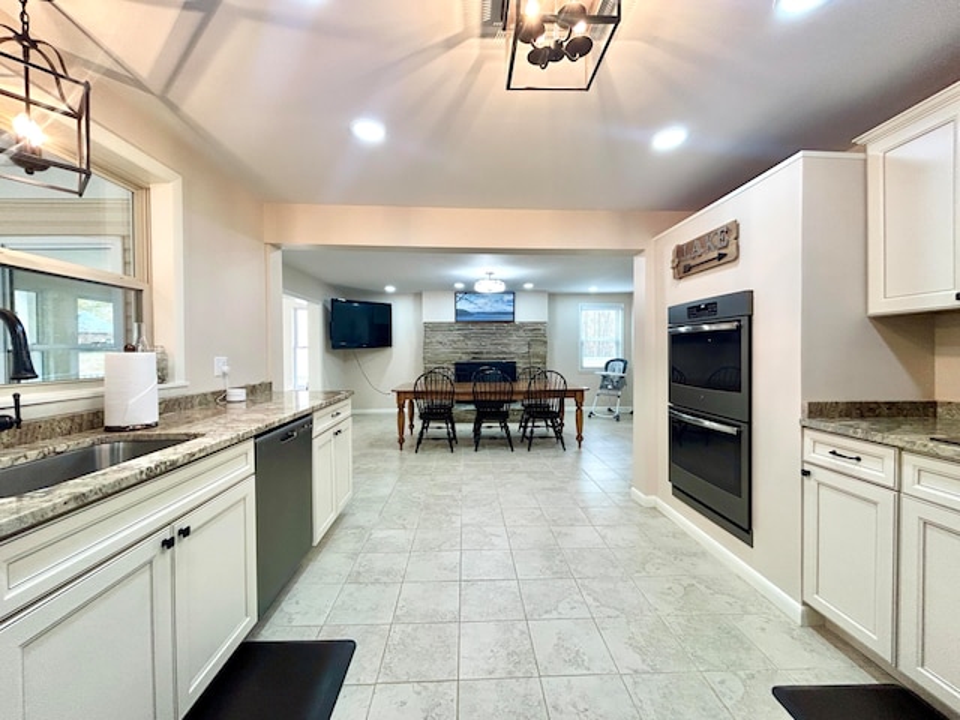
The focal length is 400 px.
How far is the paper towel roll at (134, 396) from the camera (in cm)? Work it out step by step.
Edges: (130, 351), (130, 429)
Physical span: about 30.0 cm
Apparent span = 429 - 351 = 78 px
Distance = focal length * physical span / apparent span = 400 * 30.0 / 78 = 153.8 cm
